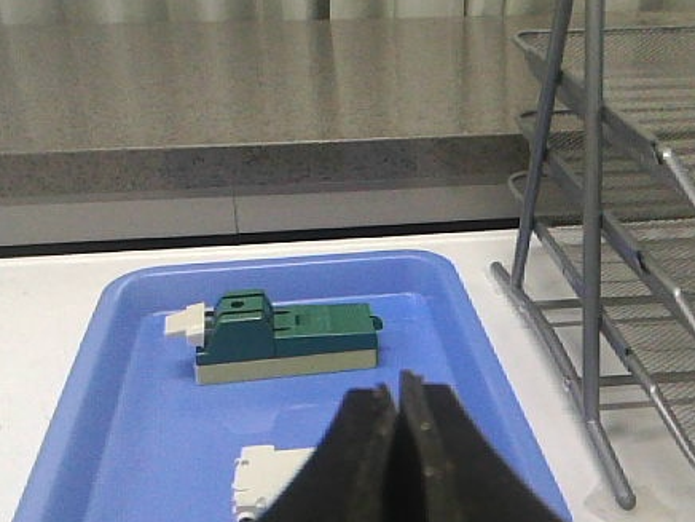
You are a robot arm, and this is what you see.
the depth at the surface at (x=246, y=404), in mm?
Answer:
503
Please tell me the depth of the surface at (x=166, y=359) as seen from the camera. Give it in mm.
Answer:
551
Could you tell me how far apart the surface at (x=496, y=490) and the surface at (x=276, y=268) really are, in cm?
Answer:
53.1
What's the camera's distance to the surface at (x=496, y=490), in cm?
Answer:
8.6
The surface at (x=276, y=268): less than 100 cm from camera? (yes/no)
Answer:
yes
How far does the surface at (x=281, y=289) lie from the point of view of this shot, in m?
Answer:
0.615
